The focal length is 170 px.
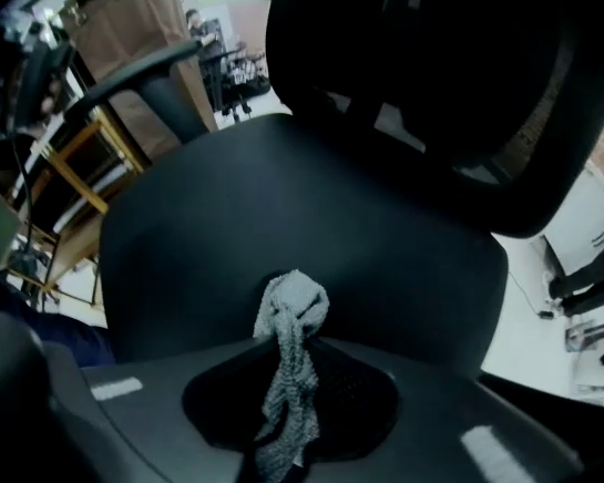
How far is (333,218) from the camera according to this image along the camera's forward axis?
0.17 meters

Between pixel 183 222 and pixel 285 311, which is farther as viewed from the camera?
pixel 183 222

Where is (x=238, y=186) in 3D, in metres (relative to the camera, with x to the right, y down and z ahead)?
(-0.079, -0.070, 0.198)

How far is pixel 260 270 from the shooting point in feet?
0.49

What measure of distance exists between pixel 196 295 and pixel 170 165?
0.23 m

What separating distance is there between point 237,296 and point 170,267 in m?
0.09

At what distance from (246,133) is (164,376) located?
0.33 meters

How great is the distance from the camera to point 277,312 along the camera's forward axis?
0.336 feet

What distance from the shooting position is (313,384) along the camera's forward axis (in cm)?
8.2

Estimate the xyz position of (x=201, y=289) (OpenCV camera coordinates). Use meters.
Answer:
(-0.096, 0.045, 0.140)

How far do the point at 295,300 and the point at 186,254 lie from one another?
0.430 feet

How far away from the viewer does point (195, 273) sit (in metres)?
0.15

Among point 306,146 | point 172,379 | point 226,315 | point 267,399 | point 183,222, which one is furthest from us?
point 306,146

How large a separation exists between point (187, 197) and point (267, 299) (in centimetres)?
18.0

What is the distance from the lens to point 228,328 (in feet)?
0.41

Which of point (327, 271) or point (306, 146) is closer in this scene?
point (327, 271)

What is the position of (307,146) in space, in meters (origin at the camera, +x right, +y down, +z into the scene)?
(0.009, -0.146, 0.241)

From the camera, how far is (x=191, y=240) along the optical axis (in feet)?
0.54

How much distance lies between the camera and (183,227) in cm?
17.1

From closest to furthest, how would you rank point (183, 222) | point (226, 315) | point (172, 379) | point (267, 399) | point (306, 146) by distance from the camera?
point (172, 379)
point (267, 399)
point (226, 315)
point (183, 222)
point (306, 146)

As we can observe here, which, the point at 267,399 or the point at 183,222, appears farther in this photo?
the point at 183,222

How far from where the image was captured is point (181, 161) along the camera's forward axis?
22.7 centimetres
